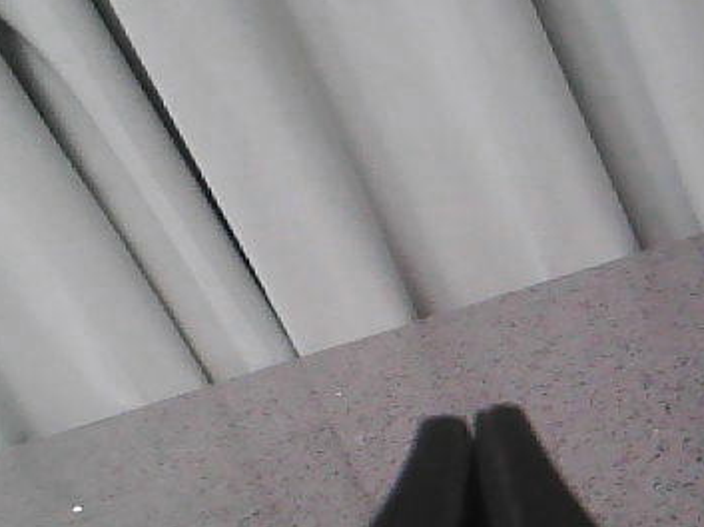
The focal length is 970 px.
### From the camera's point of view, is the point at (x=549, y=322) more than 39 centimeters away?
Yes

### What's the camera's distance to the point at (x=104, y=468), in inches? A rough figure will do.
28 inches

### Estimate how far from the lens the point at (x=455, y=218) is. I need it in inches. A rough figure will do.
27 inches

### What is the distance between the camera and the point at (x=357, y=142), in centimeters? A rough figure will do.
70 centimeters

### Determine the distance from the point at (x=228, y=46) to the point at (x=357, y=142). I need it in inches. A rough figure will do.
4 inches

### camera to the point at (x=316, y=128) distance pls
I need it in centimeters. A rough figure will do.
68 centimeters

